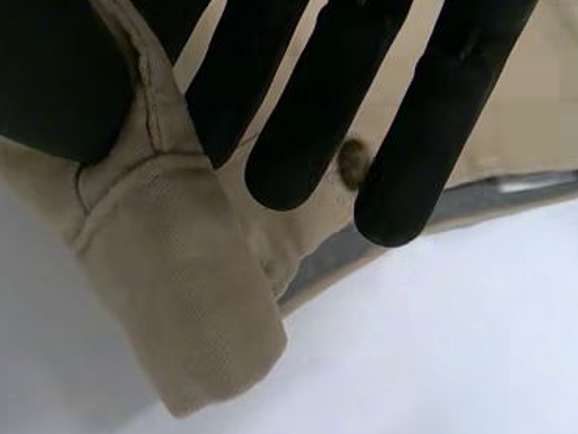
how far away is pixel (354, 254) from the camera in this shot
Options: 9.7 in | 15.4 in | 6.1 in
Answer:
9.7 in
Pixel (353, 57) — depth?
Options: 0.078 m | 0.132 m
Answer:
0.132 m
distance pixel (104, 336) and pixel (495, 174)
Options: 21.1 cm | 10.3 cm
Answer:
21.1 cm
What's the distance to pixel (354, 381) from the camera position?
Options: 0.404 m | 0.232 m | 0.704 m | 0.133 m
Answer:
0.232 m
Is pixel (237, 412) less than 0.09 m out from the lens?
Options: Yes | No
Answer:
No
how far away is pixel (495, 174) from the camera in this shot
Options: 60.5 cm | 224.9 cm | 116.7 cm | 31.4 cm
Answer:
31.4 cm
